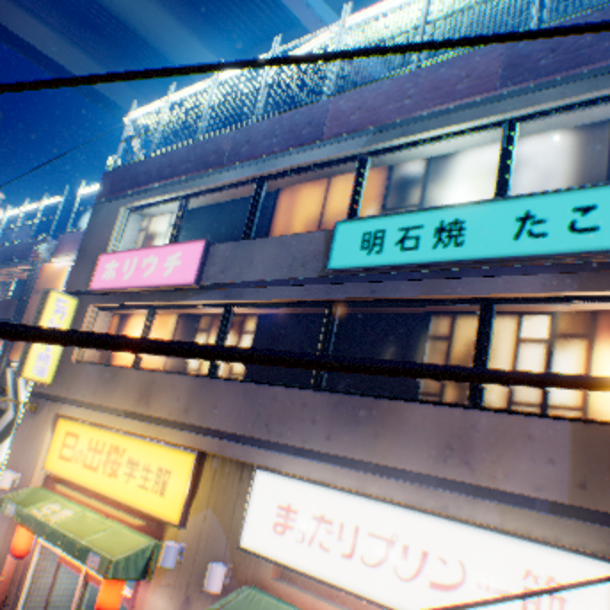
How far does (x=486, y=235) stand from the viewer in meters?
8.47

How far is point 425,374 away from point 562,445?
6.44 m

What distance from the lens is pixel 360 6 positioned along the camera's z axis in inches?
973

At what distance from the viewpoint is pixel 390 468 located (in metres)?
8.23

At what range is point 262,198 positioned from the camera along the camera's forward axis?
521 inches

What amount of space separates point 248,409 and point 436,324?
3.65 m

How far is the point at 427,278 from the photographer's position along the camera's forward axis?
29.3 ft

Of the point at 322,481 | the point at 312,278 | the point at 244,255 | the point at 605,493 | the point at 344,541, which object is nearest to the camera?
the point at 605,493

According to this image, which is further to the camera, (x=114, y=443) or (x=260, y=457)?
(x=114, y=443)

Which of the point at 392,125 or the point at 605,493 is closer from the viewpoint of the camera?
the point at 605,493

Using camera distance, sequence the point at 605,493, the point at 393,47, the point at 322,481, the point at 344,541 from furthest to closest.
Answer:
the point at 322,481
the point at 344,541
the point at 605,493
the point at 393,47

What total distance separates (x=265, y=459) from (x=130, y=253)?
7.40 meters

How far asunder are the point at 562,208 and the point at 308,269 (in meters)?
4.35

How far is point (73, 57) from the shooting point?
3101 cm

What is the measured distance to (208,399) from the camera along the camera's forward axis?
36.2 ft

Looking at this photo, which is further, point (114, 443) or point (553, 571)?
point (114, 443)

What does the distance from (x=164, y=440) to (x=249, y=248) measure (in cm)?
457

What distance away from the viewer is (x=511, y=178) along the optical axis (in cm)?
935

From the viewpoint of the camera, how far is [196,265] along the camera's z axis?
1254cm

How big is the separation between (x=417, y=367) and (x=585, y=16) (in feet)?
31.1

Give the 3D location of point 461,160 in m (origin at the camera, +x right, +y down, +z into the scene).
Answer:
(2.67, -2.51, 10.06)

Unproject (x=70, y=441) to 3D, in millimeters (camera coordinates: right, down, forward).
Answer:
(-5862, 3393, 13784)

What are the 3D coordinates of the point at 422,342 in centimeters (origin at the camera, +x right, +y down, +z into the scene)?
(185, 59, 932)
